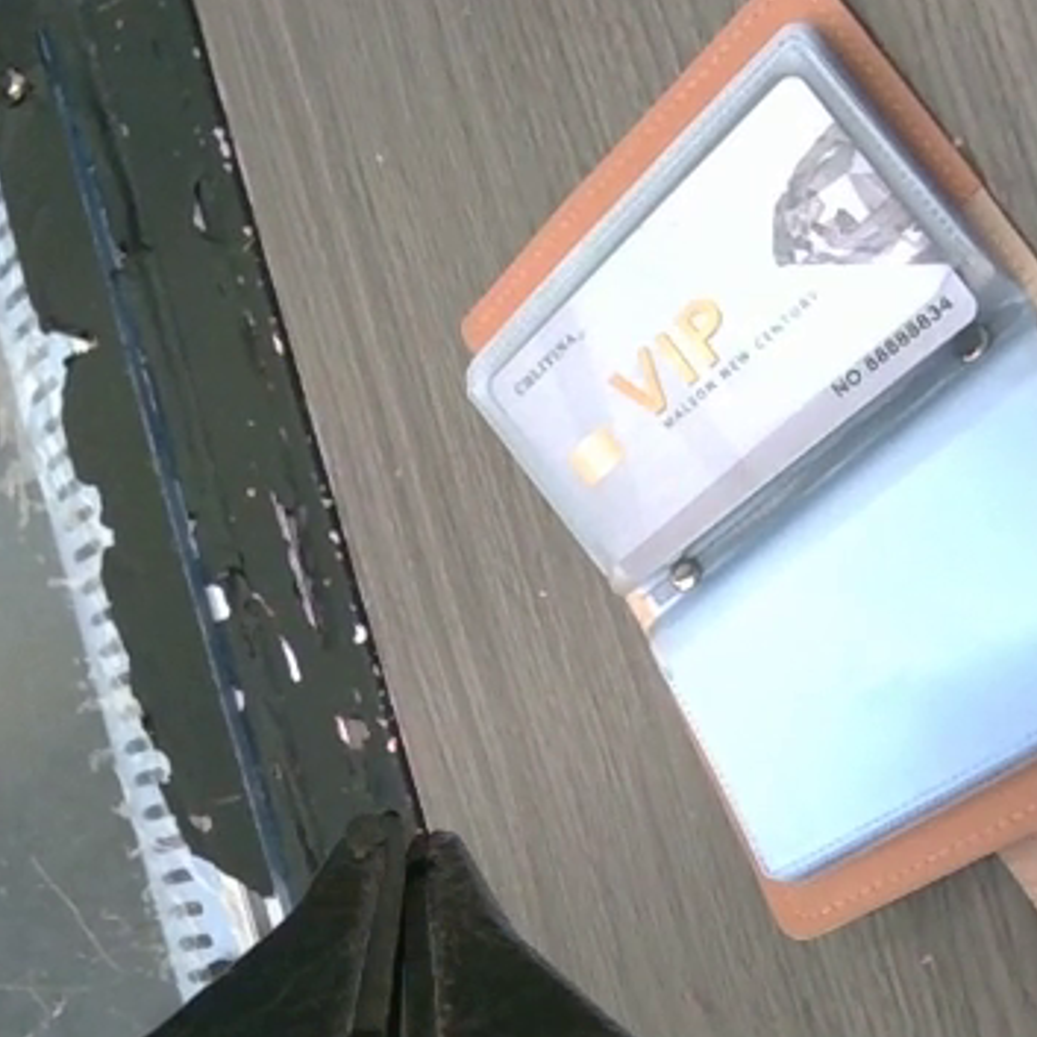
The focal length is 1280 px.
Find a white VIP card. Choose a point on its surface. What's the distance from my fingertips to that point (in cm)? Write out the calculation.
Where the fingertips would meet: at (402, 857), depth: about 14.9 cm
White VIP card: at (777, 298), depth: about 23.3 cm
Ahead = object depth - fingertip depth = 23.3 - 14.9 = 8.4 cm
Right of the fingertips: about 6.7 cm
Down from the fingertips: about -9.2 cm
Distance = sqrt(ahead^2 + right^2 + down^2) = sqrt(8.4^2 + 6.7^2 + (-9.2)^2) = 14.1 cm
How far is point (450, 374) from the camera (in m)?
0.31
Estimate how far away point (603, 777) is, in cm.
29.7
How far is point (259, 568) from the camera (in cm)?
36.3
